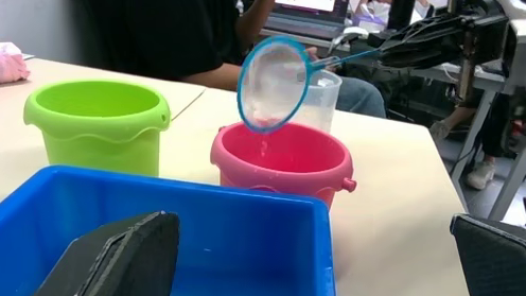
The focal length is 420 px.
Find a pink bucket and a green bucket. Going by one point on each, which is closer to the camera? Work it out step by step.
Pink bucket: at (299, 160), depth ≈ 37.7 cm
Green bucket: at (97, 124), depth ≈ 32.5 cm
Comparison: 32.5 < 37.7
Answer: green bucket
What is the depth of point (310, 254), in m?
0.255
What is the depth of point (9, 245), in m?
0.234
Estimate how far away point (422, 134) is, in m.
0.673
